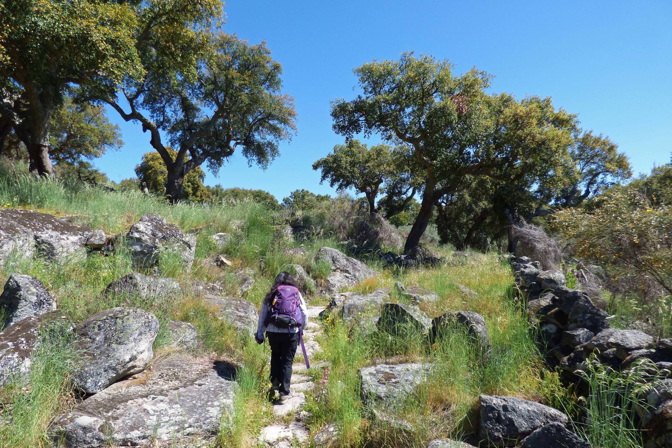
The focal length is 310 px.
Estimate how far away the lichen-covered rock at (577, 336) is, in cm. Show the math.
Endpoints: (561, 341), (594, 334)
Actual size ≈ 38.1 cm
Size in pixels = √((594 − 561)² + (341 − 334)²) = 34 px
Distance = focal length × actual size ÷ size in pixels = 310 × 38.1 ÷ 34 = 347.4 cm
